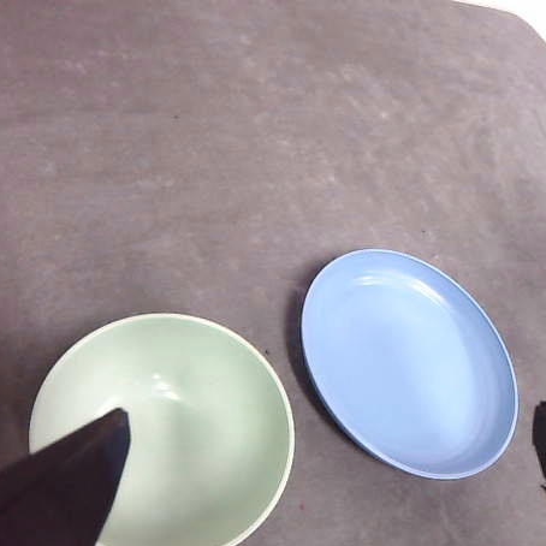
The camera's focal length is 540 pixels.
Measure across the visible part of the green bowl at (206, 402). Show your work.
True size ≈ 13.7 cm
Edge pixels: (97, 329), (240, 541)
Size in the image = √((240 − 97)² + (541 − 329)²) = 256 px
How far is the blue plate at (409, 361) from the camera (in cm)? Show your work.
True size ≈ 19.6 cm
Edge pixels: (328, 264), (489, 465)
Size in the image = √((489 − 328)² + (465 − 264)²) = 258 px
Distance from the camera = focal length × true size ÷ size in the image = 540 × 19.6 ÷ 258 = 41.0 cm
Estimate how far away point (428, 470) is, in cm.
38.7
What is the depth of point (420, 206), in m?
0.59
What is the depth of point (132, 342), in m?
0.33
